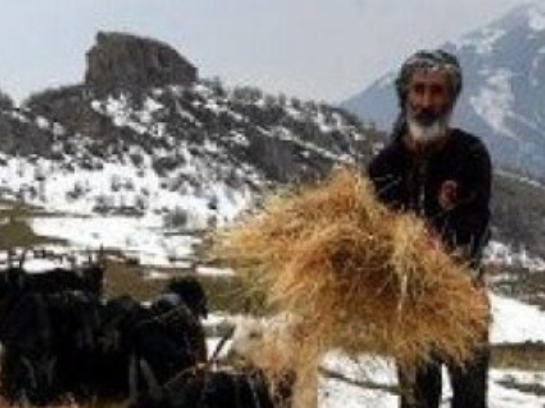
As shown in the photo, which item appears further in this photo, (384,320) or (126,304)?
(126,304)

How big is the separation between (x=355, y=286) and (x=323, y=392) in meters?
0.76

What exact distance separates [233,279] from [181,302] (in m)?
1.97

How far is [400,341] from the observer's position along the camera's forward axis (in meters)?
7.57

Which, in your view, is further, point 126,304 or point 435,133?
point 126,304

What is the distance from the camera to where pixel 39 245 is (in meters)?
60.9

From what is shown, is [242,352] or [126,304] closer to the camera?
[242,352]

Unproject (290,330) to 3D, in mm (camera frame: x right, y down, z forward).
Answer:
(101, 724, 7812)

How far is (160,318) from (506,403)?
6808 mm

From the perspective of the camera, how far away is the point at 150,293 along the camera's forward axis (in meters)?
40.4

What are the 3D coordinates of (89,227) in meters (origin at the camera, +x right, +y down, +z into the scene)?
(-9.97, 1.33, 76.10)

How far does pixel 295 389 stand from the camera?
7847mm

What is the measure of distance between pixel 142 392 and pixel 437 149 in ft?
7.64

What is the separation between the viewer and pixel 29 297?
9759 millimetres

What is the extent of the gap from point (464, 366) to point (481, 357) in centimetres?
14

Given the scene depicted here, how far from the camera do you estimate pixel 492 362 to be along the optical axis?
874 inches

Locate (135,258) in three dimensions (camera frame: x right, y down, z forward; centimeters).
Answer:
(-549, 219, 5586)

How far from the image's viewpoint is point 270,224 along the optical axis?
8.05 m

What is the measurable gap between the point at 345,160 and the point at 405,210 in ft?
2.17

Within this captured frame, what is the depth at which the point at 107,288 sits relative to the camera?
4272 centimetres

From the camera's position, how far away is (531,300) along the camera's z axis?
66903 mm
